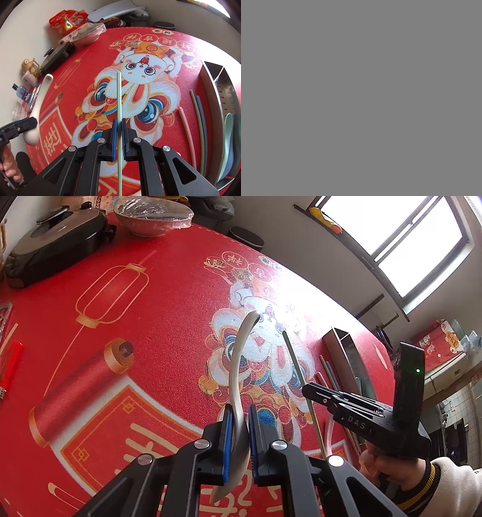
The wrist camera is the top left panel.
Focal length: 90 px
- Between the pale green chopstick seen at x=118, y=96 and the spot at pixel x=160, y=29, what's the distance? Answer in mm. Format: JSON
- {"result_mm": 415}
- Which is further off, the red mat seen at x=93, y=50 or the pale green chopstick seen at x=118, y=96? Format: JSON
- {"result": "red mat"}
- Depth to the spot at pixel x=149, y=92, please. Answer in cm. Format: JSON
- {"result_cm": 18.3}
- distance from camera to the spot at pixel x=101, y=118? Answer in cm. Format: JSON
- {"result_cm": 18.4}
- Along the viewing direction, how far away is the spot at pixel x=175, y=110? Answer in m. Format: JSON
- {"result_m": 0.148}
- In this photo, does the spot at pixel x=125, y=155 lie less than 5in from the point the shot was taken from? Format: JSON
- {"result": true}
